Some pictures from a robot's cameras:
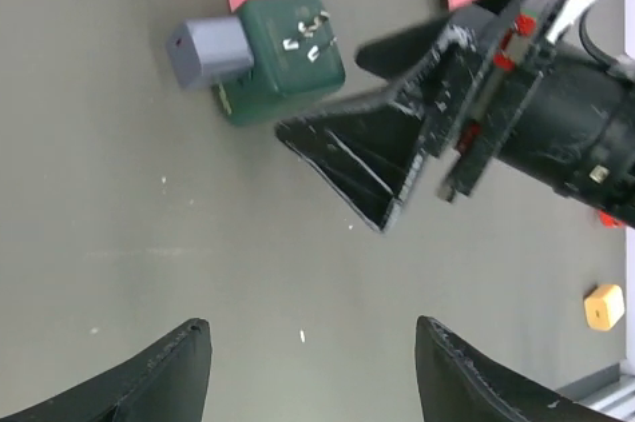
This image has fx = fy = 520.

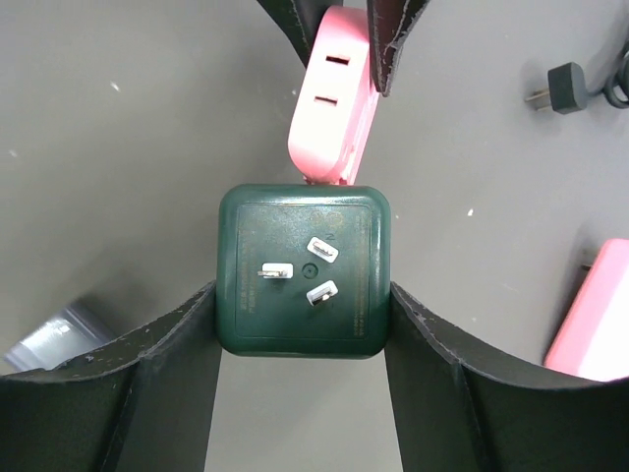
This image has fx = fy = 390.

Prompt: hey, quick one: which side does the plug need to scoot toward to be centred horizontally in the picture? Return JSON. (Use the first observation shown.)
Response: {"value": "right"}

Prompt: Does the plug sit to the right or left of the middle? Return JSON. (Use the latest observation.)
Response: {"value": "right"}

